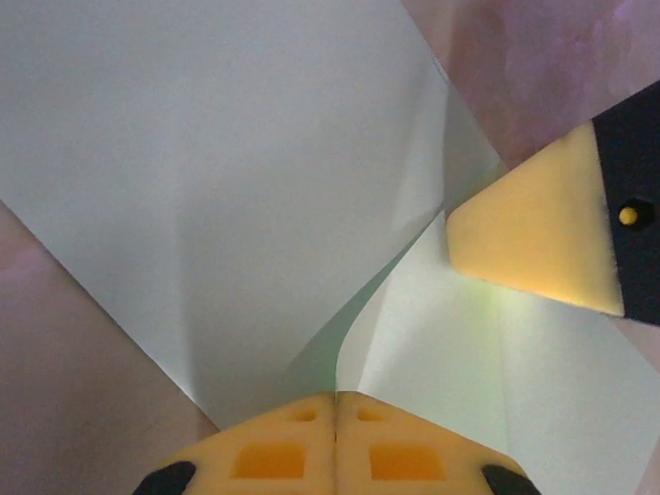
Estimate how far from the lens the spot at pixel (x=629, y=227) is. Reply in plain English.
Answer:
The camera sees the spot at pixel (x=629, y=227) at a depth of 8.1 cm.
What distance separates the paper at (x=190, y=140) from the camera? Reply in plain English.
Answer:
The paper at (x=190, y=140) has a depth from the camera of 8.9 cm.
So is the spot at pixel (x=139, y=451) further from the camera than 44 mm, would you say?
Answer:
Yes
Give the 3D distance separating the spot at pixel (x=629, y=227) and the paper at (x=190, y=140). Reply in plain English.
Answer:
The straight-line distance between the spot at pixel (x=629, y=227) and the paper at (x=190, y=140) is 8.3 cm.
